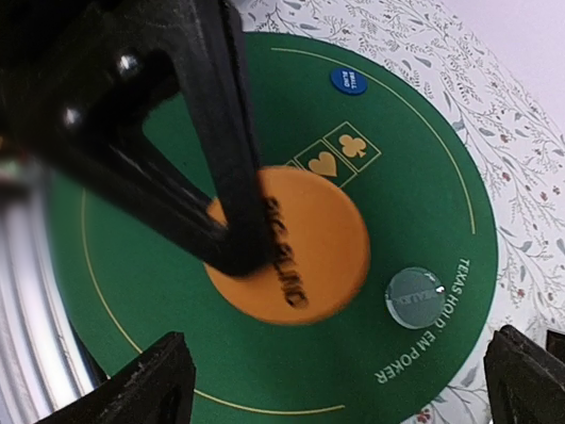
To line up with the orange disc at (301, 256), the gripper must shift left.
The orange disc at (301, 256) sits 10 cm from the camera.
